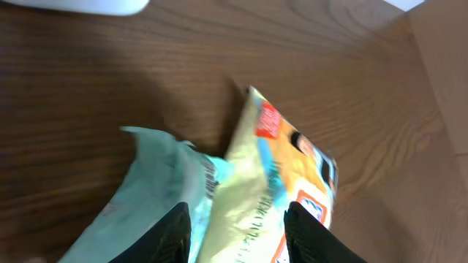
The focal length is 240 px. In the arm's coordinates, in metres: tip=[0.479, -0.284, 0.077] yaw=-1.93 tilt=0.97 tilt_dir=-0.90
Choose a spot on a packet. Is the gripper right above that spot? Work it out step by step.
Packet: at (285, 172)
Going straight down, the gripper lands at: (192, 214)
Offset right in the picture ≈ 0.059 m
Offset up in the picture ≈ 0.027 m
Picture right, in the arm's axes = (cos(yaw), sin(yaw)) = (cos(-1.93), sin(-1.93)) = (-0.352, -0.936)
Picture up, in the arm's axes = (-sin(yaw), cos(yaw)) = (0.936, -0.352)
Move = offset right · picture right + offset up · picture up = 0.059 · (-0.352, -0.936) + 0.027 · (0.936, -0.352) = (0.005, -0.065) m
Target = tip + move = (0.479, -0.284) + (0.005, -0.065) = (0.484, -0.349) m
Distance to move = √(0.005² + (-0.065)²) = 0.065 m
Lined up (within 0.02 m)? 0.065 ≥ 0.02, so no
